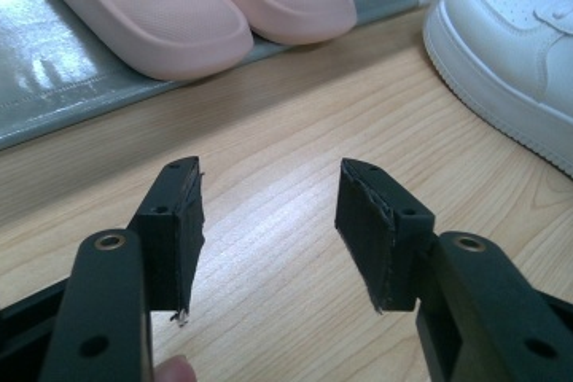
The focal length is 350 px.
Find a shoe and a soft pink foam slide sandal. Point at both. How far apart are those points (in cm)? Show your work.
Shoe: pixel (292, 21), depth ≈ 24.1 cm
Soft pink foam slide sandal: pixel (179, 38), depth ≈ 20.1 cm
Offset across the image ≈ 7.7 cm
Depth offset = 24.1 - 20.1 = 4.0 cm
Total distance = sqrt(offset across the image^2 + depth offset^2) = sqrt(7.7^2 + 4.0^2) = 8.7 cm
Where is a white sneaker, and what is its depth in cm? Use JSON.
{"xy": [505, 43], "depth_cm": 25.2}
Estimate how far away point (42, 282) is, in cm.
15.1
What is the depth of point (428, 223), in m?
0.078
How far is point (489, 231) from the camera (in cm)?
21.3
